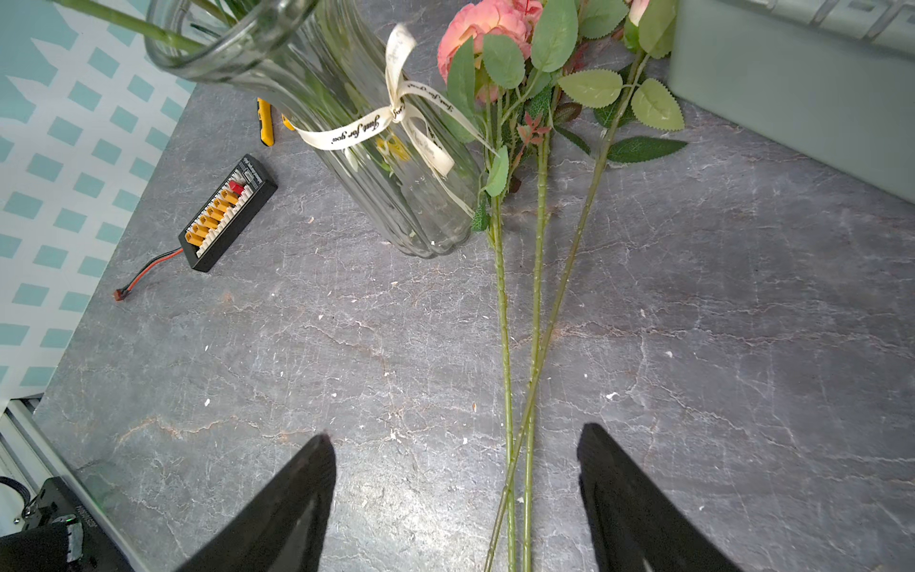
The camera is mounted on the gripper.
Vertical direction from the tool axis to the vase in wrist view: up
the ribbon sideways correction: left by 6.4 centimetres
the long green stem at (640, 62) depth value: 27.0 centimetres
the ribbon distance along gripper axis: 12.4 centimetres
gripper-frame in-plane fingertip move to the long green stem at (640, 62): right by 15.8 centimetres, up by 11.8 centimetres
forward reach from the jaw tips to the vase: 9.4 centimetres
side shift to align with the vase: left by 6.3 centimetres
